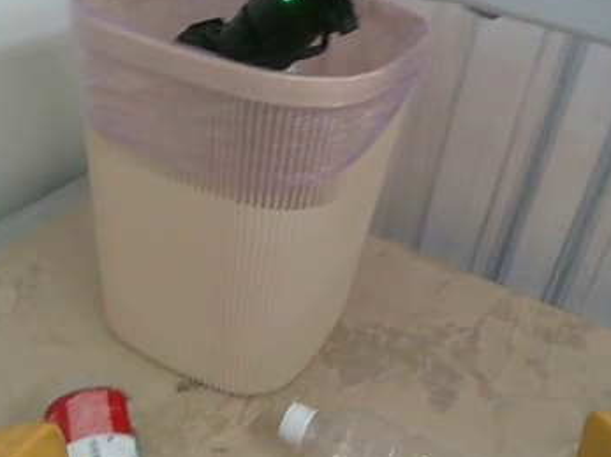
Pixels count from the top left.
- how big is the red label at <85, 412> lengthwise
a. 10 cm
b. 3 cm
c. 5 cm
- c.
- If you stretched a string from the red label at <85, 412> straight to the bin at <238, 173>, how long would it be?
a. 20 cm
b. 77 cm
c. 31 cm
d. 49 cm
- a.
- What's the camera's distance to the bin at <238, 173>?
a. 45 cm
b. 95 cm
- a.
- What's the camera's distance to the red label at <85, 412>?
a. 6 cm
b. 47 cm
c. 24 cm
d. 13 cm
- b.
